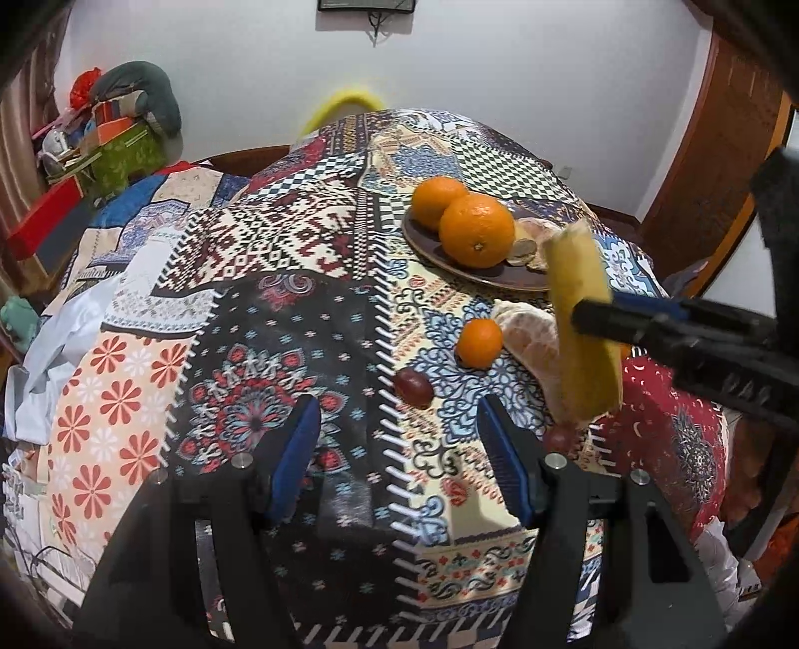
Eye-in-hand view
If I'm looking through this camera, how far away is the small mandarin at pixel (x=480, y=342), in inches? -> The camera is 7.7 in from the small mandarin at pixel (x=480, y=342).
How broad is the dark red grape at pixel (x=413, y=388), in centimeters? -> My estimate is 2.7 cm.
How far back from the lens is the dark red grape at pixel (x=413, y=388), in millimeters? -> Around 177 mm.
